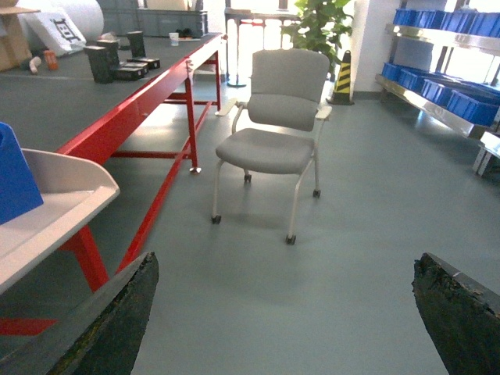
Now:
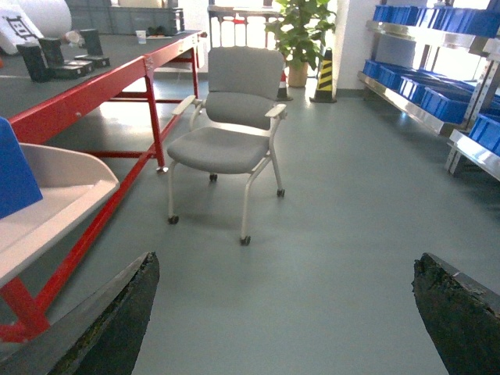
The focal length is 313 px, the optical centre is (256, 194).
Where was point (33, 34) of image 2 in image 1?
[76, 36]
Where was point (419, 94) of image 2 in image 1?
[445, 97]
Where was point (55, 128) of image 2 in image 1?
[130, 128]
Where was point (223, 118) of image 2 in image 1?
[265, 119]
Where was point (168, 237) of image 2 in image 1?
[214, 236]
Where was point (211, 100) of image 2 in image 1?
[254, 102]
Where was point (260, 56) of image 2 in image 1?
[304, 59]
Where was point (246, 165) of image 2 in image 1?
[298, 165]
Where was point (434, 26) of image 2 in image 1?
[462, 31]
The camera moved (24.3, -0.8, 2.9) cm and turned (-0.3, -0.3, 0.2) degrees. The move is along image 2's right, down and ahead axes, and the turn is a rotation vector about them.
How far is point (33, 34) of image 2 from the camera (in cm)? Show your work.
In image 1: (76, 36)
Lens distortion: small
With the camera's turn undone = (76, 36) rotated by (0.3, 0.3, -0.2) degrees = (77, 35)
Disparity in x = 77 - 33 = 44 px
Pixels from centre = 77 - 256 = -179 px
Depth = (focal length * move right - pixels from centre * move ahead) / disparity = (313 * 24.3 - (-179) * 2.9) / 44 = (7605.9 - (-519.1)) / 44 = 8125 / 44 = 184.7 cm
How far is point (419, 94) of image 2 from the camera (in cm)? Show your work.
In image 1: (445, 97)
Lens distortion: small
With the camera's turn undone = (445, 97) rotated by (0.3, 0.3, -0.2) degrees = (447, 94)
Disparity in x = 447 - 419 = 28 px
Pixels from centre = 447 - 256 = 191 px
Depth = (focal length * move right - pixels from centre * move ahead) / disparity = (313 * 24.3 - 191 * 2.9) / 28 = (7605.9 - 553.9) / 28 = 7052 / 28 = 251.9 cm
